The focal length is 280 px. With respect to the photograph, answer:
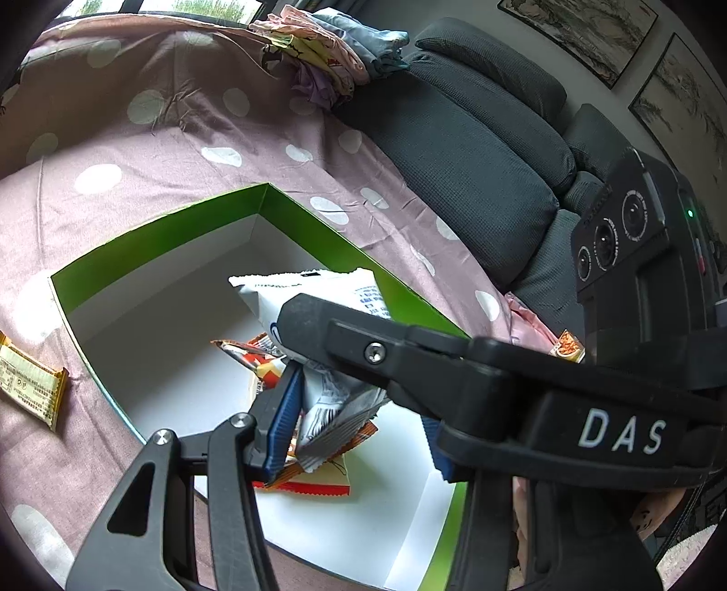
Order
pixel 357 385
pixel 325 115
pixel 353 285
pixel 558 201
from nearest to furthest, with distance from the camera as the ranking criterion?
pixel 357 385
pixel 353 285
pixel 325 115
pixel 558 201

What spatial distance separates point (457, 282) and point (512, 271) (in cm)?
26.1

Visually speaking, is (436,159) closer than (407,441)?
No

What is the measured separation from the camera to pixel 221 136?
365 millimetres

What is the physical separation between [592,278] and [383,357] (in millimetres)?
109

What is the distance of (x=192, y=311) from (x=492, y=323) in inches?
19.63

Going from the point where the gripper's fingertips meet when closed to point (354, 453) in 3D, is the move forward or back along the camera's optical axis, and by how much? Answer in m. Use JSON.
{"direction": "forward", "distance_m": 0.049}

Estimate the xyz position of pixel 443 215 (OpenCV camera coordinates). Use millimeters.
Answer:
(184, -190, 611)

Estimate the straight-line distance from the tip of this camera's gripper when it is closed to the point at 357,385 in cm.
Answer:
3.7

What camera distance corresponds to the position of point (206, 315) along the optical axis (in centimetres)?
19.2

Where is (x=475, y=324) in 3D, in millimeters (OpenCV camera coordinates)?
(188, 47, 443)

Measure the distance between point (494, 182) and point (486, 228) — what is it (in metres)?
0.130

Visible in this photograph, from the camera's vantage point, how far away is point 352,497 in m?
0.155

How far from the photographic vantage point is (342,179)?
0.549 meters

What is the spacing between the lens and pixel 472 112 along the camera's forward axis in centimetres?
64.7

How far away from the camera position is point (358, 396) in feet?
0.314

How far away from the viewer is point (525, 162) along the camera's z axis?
65.0cm

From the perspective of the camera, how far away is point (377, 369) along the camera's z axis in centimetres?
6.8

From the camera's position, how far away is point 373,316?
2.99 inches

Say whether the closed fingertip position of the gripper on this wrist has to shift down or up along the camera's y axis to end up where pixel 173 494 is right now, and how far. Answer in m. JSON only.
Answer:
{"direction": "down", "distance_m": 0.017}

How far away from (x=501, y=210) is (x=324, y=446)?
0.677 meters

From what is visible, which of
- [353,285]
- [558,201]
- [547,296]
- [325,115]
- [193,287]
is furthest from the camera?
[558,201]

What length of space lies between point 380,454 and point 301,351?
0.151m

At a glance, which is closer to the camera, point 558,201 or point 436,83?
point 436,83

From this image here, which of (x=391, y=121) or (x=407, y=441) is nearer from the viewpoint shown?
(x=407, y=441)

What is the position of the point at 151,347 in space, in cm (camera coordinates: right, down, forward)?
(-14.9, 3.5, 15.0)

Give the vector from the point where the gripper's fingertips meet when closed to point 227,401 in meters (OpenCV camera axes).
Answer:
(-0.091, 0.034, 0.030)
